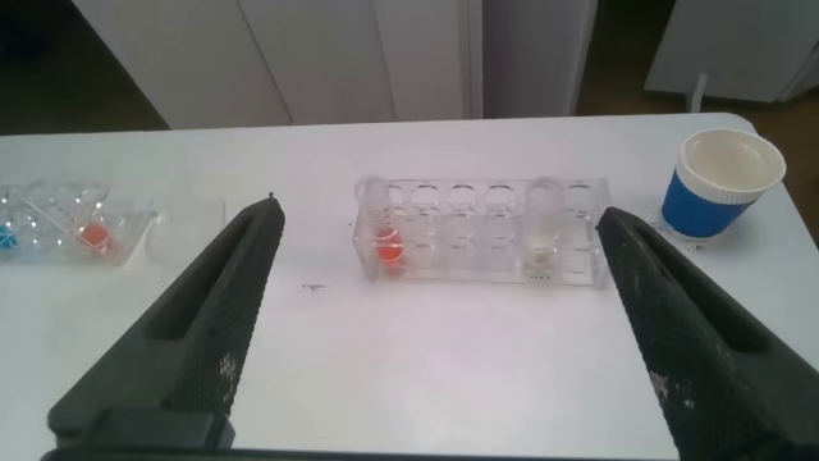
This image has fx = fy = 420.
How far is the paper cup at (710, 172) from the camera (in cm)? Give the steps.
Real size ≈ 7.7 cm
Endpoints: (684, 143), (743, 210)
Size in pixels = √((743 - 684)² + (210 - 143)²) = 89 px
Distance from the camera = focal length × real size / size in pixels = 420 × 7.7 / 89 = 36.3 cm
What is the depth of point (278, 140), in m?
0.595
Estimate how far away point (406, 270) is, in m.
0.442
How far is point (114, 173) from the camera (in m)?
0.605
